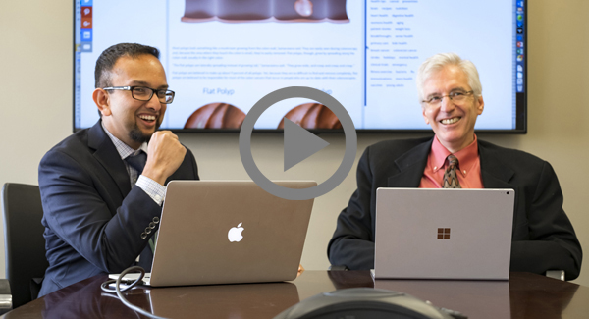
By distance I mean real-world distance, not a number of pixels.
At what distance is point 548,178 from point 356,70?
106 cm

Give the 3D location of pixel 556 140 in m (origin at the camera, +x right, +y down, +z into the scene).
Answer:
(1.36, -0.10, 2.56)

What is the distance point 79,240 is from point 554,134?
2.30m

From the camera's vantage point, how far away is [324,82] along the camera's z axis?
8.29ft

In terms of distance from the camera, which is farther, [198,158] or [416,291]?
[198,158]

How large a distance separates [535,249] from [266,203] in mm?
937

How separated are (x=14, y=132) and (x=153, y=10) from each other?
978 mm

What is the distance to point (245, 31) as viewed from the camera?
2.53 m

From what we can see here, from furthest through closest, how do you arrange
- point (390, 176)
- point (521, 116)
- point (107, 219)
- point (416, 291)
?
point (521, 116) → point (390, 176) → point (107, 219) → point (416, 291)

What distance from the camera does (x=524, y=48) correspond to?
2482 mm

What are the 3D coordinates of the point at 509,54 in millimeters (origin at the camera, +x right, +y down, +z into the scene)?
(1089, -531, 2496)

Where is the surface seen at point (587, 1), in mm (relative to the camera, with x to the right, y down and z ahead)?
(1515, -817, 2553)

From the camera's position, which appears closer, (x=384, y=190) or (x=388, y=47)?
(x=384, y=190)

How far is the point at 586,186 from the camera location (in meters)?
2.56

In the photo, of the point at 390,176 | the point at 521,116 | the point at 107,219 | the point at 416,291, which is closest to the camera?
the point at 416,291

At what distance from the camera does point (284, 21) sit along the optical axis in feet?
8.28

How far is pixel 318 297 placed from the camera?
533 millimetres

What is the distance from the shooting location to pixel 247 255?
3.63ft

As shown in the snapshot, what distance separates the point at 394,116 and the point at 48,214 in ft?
5.45

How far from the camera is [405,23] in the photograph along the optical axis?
2.52 meters

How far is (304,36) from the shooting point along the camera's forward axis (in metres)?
2.53

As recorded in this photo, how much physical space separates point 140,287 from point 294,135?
0.61 metres

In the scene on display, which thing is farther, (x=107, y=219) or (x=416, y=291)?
(x=107, y=219)
